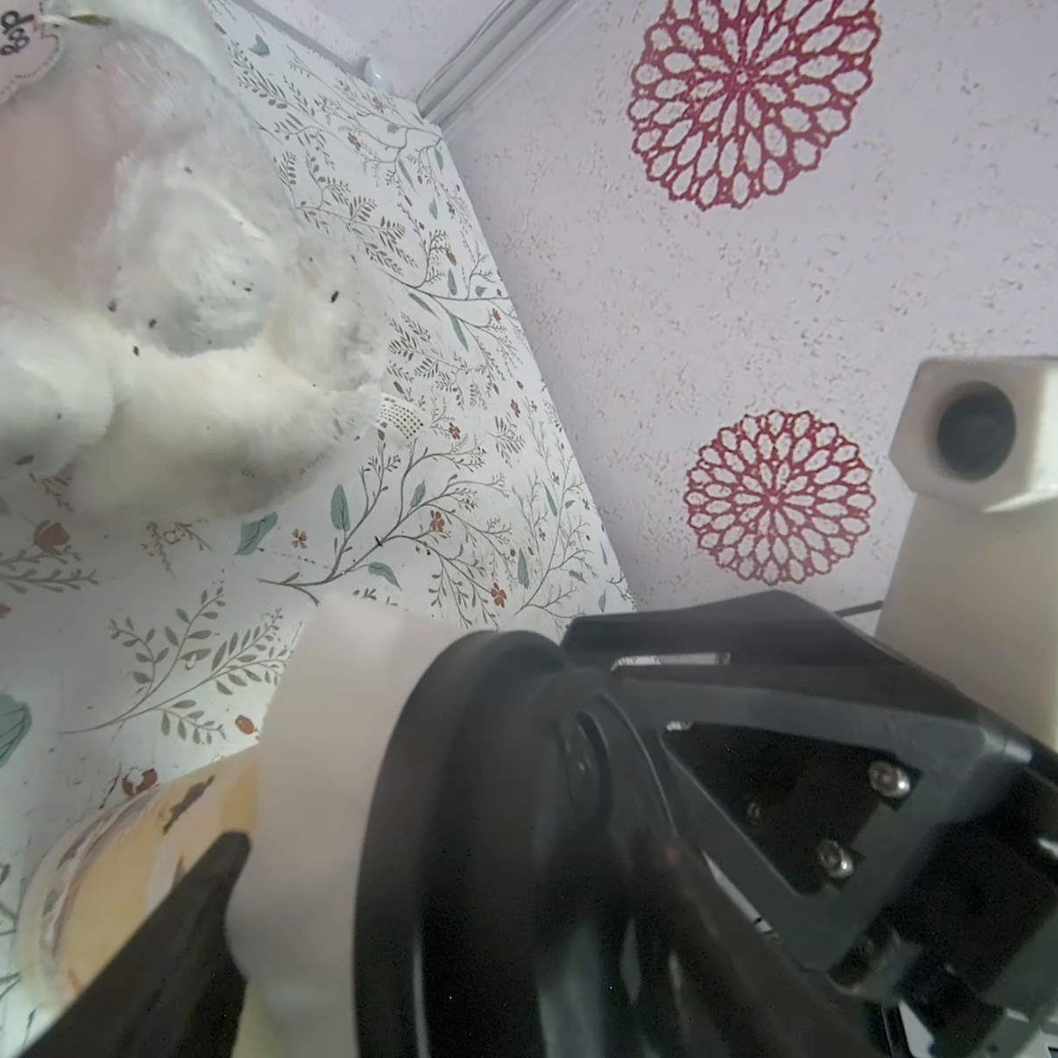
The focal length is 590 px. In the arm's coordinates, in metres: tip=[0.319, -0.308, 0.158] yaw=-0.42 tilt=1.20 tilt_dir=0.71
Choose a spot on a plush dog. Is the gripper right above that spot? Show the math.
Plush dog: pixel (112, 276)
Where the gripper would land: (459, 858)
Offset right in the image ≈ -0.064 m
Offset up in the image ≈ 0.121 m
Image right, in the arm's axes = (cos(yaw), sin(yaw)) = (cos(-0.42), sin(-0.42)) = (0.913, -0.408)
Image up, in the arm's axes = (-sin(yaw), cos(yaw)) = (0.408, 0.913)
Move = offset right * image right + offset up * image up = -0.064 * (0.913, -0.408) + 0.121 * (0.408, 0.913) = (-0.009, 0.137) m
New position = tip + move = (0.319, -0.308) + (-0.009, 0.137) = (0.310, -0.171) m
Length of the move = sqrt((-0.009)^2 + 0.137^2) = 0.137 m
Lined up (within 0.02 m)? 0.137 >= 0.02, so no
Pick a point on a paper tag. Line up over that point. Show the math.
Paper tag: pixel (5, 51)
Where the gripper would land: (459, 858)
Offset right in the image ≈ -0.109 m
Offset up in the image ≈ 0.211 m
Image right, in the arm's axes = (cos(yaw), sin(yaw)) = (cos(-0.42), sin(-0.42)) = (0.913, -0.408)
Image up, in the arm's axes = (-sin(yaw), cos(yaw)) = (0.408, 0.913)
Move = offset right * image right + offset up * image up = -0.109 * (0.913, -0.408) + 0.211 * (0.408, 0.913) = (-0.013, 0.237) m
New position = tip + move = (0.319, -0.308) + (-0.013, 0.237) = (0.306, -0.071) m
Length of the move = sqrt((-0.013)^2 + 0.237^2) = 0.237 m
Lined up already (within 0.02 m)? 0.237 >= 0.02, so no
